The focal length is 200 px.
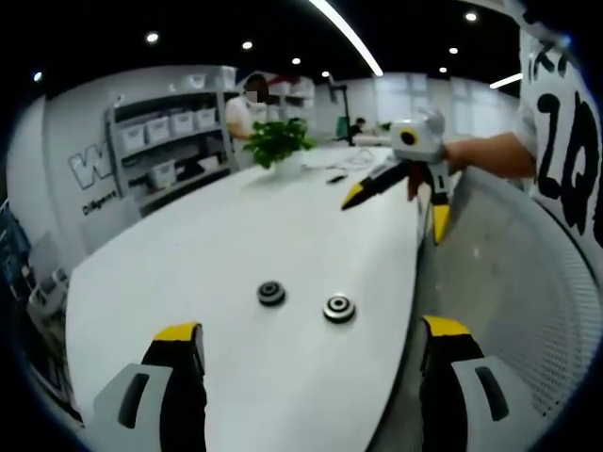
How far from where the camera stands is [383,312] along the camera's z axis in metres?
0.245

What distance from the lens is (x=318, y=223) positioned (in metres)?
0.492

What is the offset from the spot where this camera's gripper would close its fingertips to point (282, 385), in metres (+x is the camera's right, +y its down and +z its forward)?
(-0.031, 0.112, 0.056)

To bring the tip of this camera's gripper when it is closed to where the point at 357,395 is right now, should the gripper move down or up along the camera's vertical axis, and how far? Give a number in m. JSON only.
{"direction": "down", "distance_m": 0.112}

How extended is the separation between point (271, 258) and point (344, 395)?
28.4 centimetres

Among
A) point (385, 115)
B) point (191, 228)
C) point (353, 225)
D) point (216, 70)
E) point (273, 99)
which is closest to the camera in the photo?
point (353, 225)

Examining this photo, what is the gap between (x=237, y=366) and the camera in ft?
0.637

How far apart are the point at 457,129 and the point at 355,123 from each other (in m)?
2.703

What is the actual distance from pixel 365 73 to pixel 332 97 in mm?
3705

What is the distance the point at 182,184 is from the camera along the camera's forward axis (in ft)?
6.253

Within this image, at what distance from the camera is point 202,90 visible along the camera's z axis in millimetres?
1699

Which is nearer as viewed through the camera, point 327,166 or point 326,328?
point 326,328

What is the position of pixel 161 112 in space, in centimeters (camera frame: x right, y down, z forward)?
(-184.1, -150.3, 169.6)

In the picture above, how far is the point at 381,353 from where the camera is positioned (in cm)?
19.2

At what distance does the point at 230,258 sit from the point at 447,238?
0.425 meters

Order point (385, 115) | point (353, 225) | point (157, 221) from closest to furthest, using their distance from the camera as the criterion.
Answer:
point (353, 225) → point (157, 221) → point (385, 115)

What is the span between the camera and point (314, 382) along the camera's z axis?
17.3 cm

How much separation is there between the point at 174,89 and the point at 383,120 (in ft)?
15.325

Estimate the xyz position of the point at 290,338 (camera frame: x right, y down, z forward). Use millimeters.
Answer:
(-21, 137, 229)

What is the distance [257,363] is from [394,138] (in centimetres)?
35.2

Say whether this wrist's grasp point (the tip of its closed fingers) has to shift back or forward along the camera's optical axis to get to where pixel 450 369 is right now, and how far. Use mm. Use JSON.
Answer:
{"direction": "back", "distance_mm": 66}

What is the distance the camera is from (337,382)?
0.556 ft

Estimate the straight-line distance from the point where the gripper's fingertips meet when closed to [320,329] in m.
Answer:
0.141

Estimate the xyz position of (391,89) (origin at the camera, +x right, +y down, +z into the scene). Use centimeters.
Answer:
(216.3, -363.3, 387.6)

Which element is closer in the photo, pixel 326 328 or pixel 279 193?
pixel 326 328

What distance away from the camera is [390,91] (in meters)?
3.914

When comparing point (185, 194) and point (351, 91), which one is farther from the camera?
point (351, 91)
